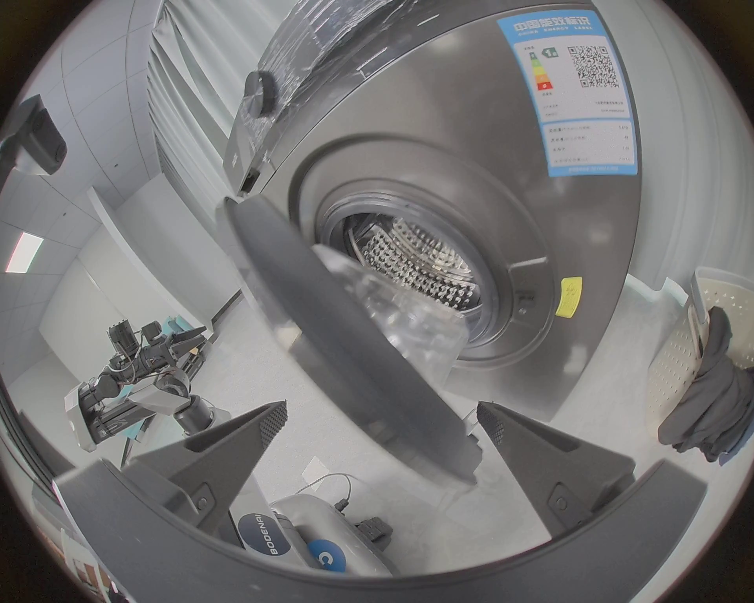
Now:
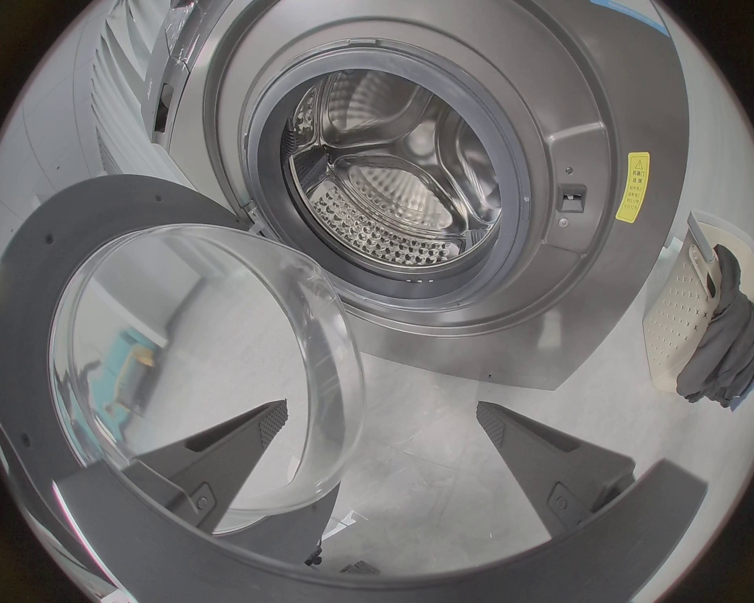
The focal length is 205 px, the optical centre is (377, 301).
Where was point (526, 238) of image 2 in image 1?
[498, 317]
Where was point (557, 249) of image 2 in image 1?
[519, 326]
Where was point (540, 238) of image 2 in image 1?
[507, 318]
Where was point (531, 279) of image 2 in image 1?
[506, 340]
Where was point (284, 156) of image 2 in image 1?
[346, 229]
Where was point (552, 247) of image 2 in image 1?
[516, 325]
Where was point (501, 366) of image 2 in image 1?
[498, 397]
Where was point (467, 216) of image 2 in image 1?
hidden
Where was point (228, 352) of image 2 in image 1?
[272, 352]
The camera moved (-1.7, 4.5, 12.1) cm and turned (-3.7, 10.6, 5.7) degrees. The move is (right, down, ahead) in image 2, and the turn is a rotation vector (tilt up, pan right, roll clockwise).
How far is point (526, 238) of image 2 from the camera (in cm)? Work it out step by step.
In image 1: (498, 317)
Lens distortion: too large to triangulate
Depth ~ 14.7 cm
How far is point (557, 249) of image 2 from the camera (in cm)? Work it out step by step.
In image 1: (519, 326)
Lens distortion: too large to triangulate
Depth ~ 13.8 cm
